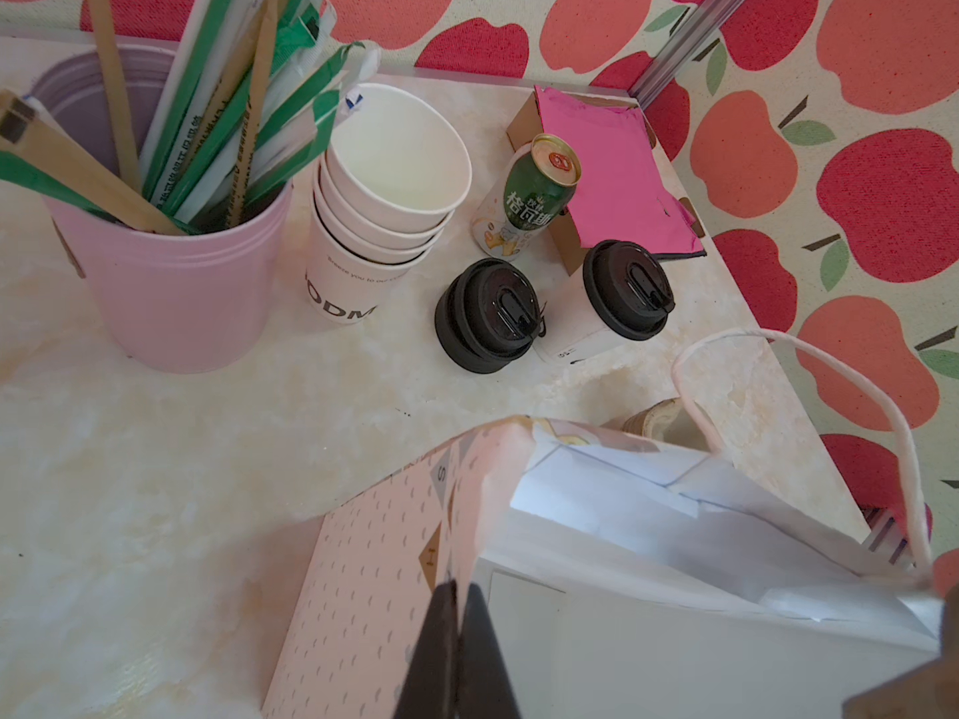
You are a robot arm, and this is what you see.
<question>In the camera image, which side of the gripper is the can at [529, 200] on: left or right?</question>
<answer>right</answer>
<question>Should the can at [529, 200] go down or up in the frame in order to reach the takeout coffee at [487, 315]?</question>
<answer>down</answer>
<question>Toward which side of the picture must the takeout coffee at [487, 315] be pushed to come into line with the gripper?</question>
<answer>left</answer>
